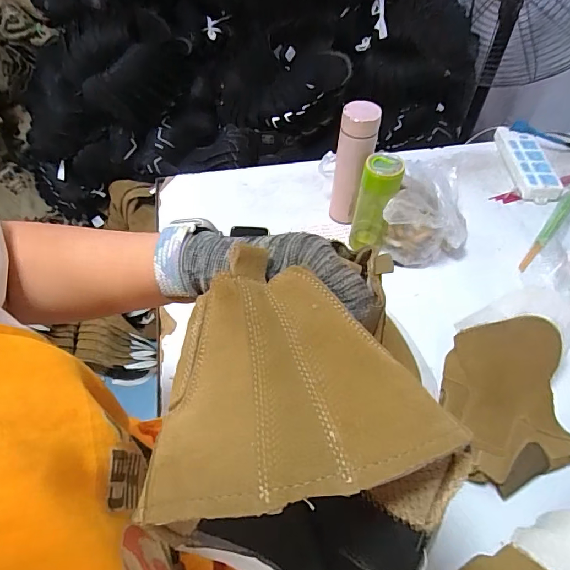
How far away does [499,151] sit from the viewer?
41.64 inches

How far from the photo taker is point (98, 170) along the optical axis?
1683 mm

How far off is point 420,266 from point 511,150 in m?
0.455

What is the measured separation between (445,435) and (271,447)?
8.5 centimetres

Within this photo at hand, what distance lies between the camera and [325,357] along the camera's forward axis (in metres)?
0.227

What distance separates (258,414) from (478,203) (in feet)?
2.917

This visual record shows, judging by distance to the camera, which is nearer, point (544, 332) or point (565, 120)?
point (544, 332)

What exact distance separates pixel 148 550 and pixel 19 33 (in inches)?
86.58

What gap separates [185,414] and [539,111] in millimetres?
1541

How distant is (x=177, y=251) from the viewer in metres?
0.312

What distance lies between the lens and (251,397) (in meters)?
0.222

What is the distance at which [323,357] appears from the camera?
22.7 cm

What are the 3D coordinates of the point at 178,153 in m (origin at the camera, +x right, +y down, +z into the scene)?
(-0.419, -0.516, 1.680)

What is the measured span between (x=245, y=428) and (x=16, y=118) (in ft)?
7.634

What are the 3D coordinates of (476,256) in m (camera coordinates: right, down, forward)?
(0.369, -0.055, 0.858)

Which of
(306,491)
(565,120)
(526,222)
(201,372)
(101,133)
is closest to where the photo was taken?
(306,491)

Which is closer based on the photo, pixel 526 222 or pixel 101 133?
pixel 526 222

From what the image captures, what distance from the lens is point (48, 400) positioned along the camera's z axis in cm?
24.1

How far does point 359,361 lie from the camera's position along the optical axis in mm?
228

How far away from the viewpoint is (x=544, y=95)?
1.316 metres

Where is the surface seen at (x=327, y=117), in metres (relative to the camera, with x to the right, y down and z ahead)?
(0.167, -0.668, 1.733)

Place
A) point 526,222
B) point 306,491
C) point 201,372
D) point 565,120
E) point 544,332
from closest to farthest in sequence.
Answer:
point 306,491 < point 201,372 < point 544,332 < point 526,222 < point 565,120

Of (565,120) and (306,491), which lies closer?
(306,491)
